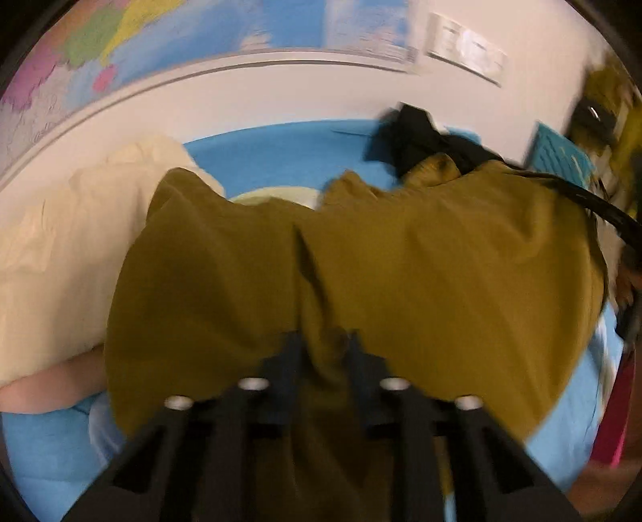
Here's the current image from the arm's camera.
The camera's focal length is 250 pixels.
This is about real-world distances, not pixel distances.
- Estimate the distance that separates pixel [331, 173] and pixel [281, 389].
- around 10.9 in
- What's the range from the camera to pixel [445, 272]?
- around 5.8 in
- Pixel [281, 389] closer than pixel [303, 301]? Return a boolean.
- true
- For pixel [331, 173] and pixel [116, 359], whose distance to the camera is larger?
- pixel [331, 173]
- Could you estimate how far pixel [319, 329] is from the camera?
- around 5.0 in
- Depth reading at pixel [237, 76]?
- around 8.5 in
